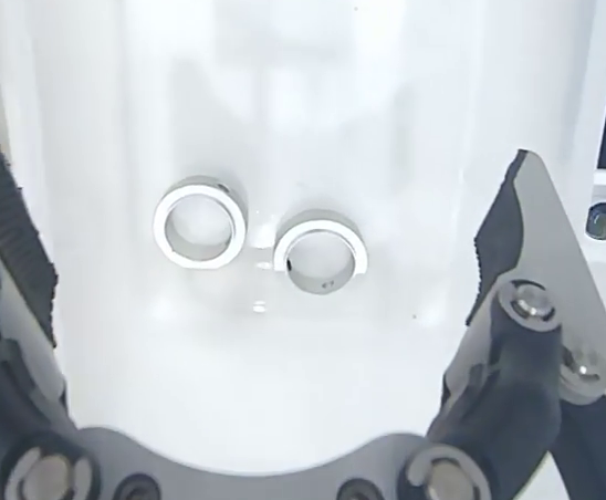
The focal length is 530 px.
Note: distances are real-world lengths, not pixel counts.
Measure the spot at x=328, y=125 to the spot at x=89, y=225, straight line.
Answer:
14.4 cm.
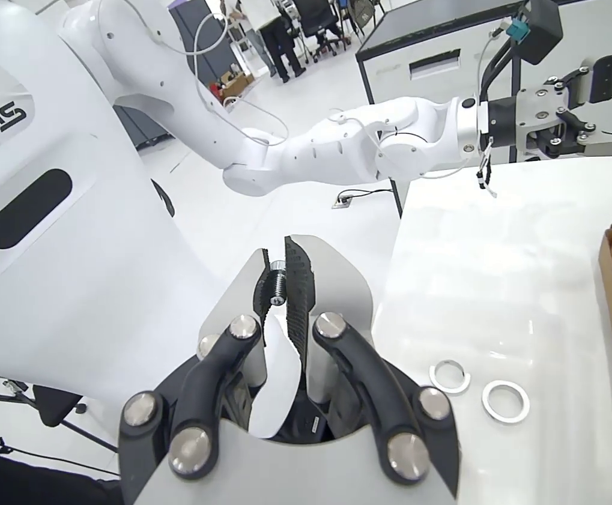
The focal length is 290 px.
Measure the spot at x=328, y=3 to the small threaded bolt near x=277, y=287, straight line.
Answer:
439.9 cm.
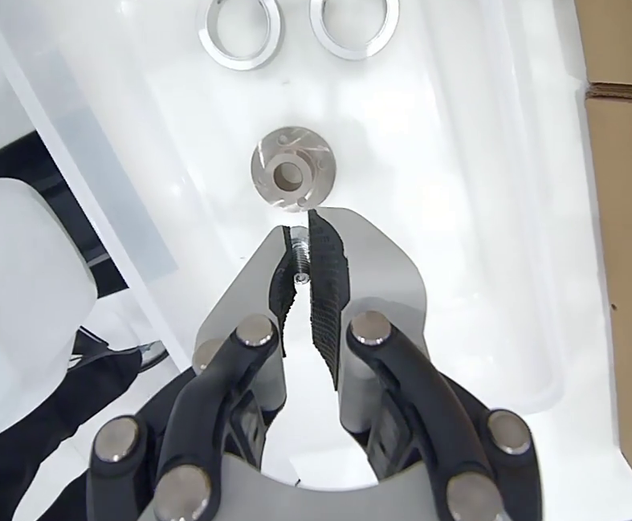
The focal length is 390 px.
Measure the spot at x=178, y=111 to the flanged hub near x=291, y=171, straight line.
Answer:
8.6 cm.
